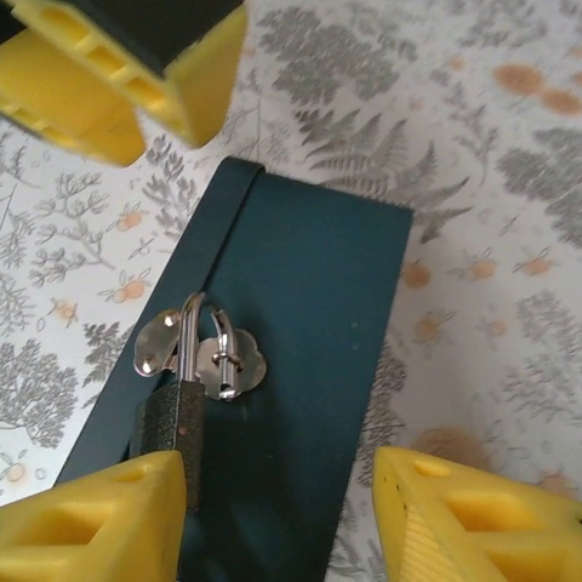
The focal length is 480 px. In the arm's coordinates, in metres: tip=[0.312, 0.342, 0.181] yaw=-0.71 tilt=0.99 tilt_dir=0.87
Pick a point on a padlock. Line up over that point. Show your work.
Padlock: pixel (175, 422)
Where the gripper would land: (281, 499)
Gap right in the picture ≈ -0.023 m
Gap up in the picture ≈ 0.012 m
Picture right, in the arm's axes = (cos(yaw), sin(yaw)) = (cos(-0.71), sin(-0.71)) = (0.758, -0.652)
Picture up, in the arm's axes = (-sin(yaw), cos(yaw)) = (0.652, 0.758)
Move = gap right * picture right + gap up * picture up = -0.023 * (0.758, -0.652) + 0.012 * (0.652, 0.758) = (-0.010, 0.024) m
Goal = tip + move = (0.312, 0.342) + (-0.010, 0.024) = (0.302, 0.366) m
Distance to move = sqrt((-0.010)^2 + 0.024^2) = 0.026 m
Lined up before moving (within 0.02 m)? 0.026 >= 0.02, so no
